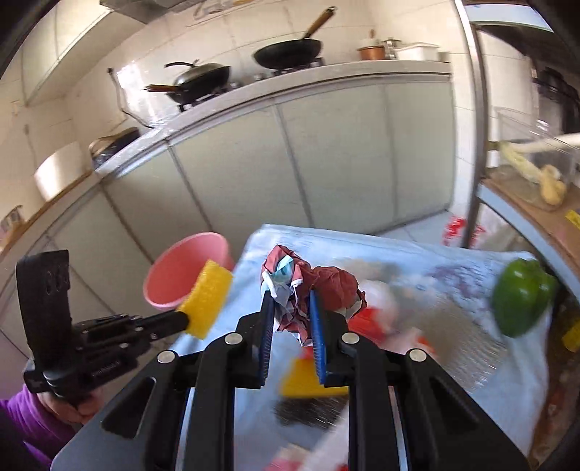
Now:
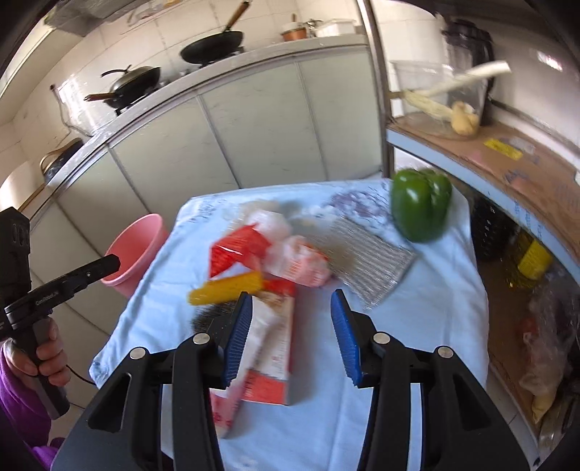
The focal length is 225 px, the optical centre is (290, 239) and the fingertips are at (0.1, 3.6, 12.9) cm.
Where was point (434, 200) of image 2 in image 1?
[539, 302]
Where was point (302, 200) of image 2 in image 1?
[403, 264]
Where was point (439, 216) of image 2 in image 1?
[537, 315]
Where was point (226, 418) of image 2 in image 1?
out of view
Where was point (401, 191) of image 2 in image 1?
[513, 286]
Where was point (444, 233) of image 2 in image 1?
[532, 329]
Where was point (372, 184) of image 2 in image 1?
[475, 259]
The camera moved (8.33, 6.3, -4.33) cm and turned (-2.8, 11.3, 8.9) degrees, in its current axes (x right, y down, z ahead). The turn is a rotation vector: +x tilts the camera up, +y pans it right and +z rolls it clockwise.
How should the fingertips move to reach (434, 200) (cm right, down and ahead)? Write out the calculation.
Match in image 1: (539, 302)
Lens distortion: too large to triangulate
Depth by eye: about 20.6 cm
Right of the camera: about 15.6 cm
Down from the camera: about -4.2 cm
From the fingertips = (right, down, depth) - fingertips = (15.6, -4.2, 20.6) - (0.1, 3.6, 12.9) = (15.5, -7.8, 7.7) cm
Is that point where the fingertips would close? no
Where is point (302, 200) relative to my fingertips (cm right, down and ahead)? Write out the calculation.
Match in image 1: (403, 264)
Lens distortion: too large to triangulate
Depth by eye: about 36.4 cm
Right of the camera = (x - centre x) * depth / focal length = (302 - 290) * 36.4 / 225 = 1.9 cm
Down from the camera = (y - centre y) * depth / focal length = (200 - 239) * 36.4 / 225 = -6.3 cm
From the fingertips = (right, down, depth) - fingertips = (1.9, -6.3, 36.4) - (0.1, 3.6, 12.9) = (1.8, -9.9, 23.5) cm
Is that point where the fingertips would close? no
